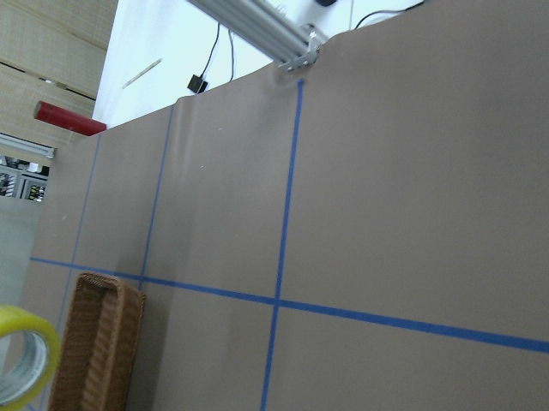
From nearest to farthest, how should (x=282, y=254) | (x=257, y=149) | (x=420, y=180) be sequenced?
1. (x=420, y=180)
2. (x=282, y=254)
3. (x=257, y=149)

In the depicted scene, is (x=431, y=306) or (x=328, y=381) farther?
(x=328, y=381)

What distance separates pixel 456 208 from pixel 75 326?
764mm

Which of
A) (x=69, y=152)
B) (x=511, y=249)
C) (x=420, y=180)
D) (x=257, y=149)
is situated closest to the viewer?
(x=511, y=249)

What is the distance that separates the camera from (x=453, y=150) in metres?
0.42

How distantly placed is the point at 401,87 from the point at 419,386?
33.7cm

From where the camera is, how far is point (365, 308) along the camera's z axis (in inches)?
17.80

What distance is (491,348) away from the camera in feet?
1.17

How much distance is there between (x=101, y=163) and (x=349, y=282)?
0.78m

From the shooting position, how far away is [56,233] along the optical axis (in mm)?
1054

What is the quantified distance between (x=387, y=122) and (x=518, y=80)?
5.57 inches

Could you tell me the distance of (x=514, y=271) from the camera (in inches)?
14.18

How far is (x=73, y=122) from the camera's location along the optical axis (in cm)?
119.2

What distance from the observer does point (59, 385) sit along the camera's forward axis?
0.78 metres

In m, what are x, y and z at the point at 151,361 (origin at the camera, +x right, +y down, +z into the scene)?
(-0.216, 0.277, 0.694)

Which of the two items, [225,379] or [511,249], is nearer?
[511,249]

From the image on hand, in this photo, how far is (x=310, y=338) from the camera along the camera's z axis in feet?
1.62

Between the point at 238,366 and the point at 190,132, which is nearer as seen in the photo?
the point at 238,366

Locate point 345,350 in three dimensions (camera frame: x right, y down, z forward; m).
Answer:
(0.081, 0.170, 0.457)

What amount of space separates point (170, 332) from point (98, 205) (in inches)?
17.20

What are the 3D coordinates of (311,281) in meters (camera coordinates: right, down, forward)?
(0.048, 0.100, 0.511)

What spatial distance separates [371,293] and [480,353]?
0.12m

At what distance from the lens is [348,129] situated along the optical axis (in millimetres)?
523
